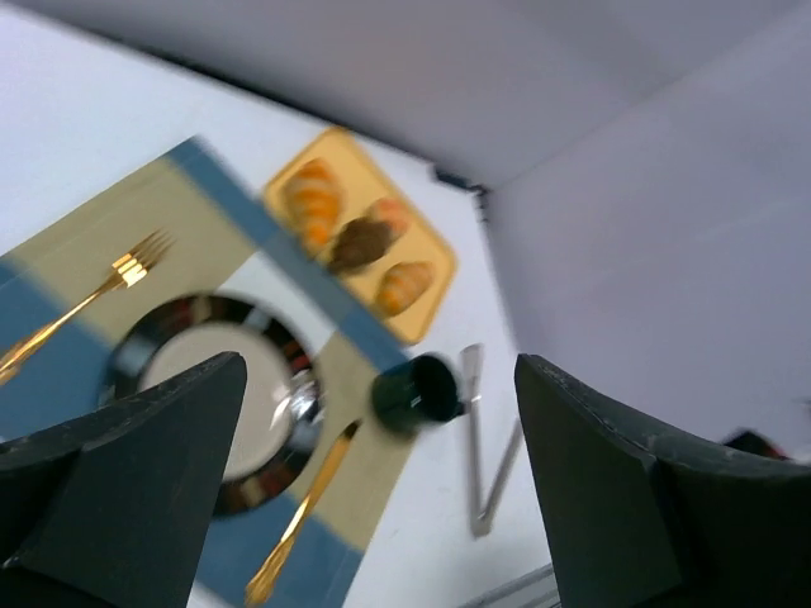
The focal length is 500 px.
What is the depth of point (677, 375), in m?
0.74
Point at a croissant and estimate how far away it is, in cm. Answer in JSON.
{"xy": [407, 279], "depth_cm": 71.1}
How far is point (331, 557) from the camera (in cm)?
53.7
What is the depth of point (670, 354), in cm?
75.3
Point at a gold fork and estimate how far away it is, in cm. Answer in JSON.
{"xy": [131, 269], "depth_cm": 49.8}
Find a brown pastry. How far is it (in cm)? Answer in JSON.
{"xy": [364, 240], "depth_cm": 65.4}
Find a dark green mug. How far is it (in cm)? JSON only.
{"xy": [403, 395], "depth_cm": 59.5}
